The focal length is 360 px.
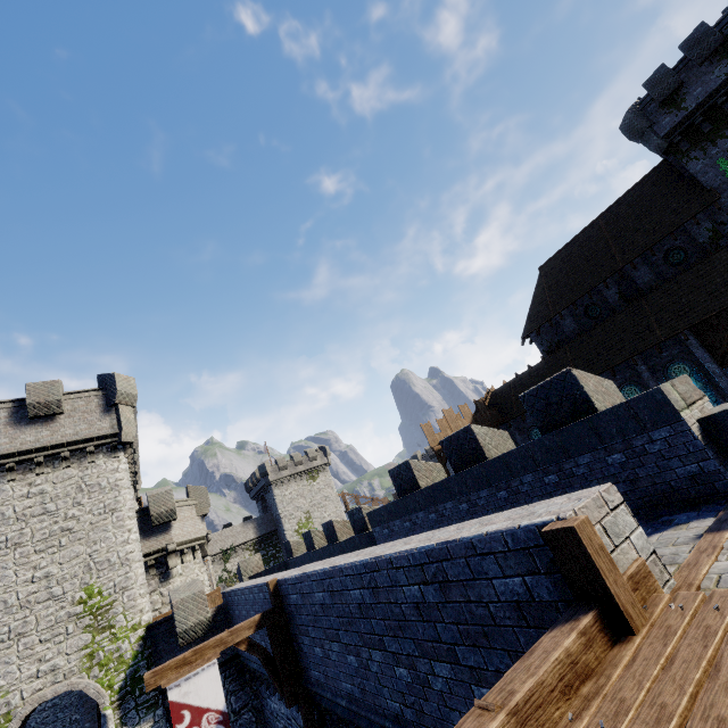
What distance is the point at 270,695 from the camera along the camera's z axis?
14.6m

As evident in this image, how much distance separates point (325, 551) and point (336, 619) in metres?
10.1

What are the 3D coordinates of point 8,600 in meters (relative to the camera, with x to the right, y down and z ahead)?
(-14.70, 9.76, 15.05)

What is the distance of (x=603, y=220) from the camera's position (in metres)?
29.5

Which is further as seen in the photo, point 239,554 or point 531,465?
point 239,554

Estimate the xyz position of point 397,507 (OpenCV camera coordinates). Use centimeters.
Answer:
(105, 450, 1138)

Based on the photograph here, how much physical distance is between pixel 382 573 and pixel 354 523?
9.72 meters

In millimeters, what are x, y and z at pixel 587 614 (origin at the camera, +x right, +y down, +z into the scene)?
(1716, 1926, 2795)

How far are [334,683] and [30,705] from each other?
48.5ft

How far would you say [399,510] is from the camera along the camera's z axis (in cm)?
1130

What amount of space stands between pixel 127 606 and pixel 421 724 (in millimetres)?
17005

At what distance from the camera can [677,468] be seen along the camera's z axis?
18.0 feet

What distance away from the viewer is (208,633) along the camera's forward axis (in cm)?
1617

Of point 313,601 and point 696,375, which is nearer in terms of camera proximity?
point 313,601

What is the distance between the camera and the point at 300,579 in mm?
8844

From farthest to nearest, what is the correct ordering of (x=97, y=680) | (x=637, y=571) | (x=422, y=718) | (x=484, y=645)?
(x=97, y=680) → (x=422, y=718) → (x=484, y=645) → (x=637, y=571)

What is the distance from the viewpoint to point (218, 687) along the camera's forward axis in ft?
28.5

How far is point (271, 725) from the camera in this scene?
1510 cm

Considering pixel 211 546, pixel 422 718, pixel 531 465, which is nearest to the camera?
pixel 422 718

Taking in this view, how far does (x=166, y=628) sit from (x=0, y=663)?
572 cm

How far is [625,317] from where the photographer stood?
25.3m

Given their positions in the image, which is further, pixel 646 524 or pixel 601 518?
pixel 646 524

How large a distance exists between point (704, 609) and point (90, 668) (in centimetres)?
2155
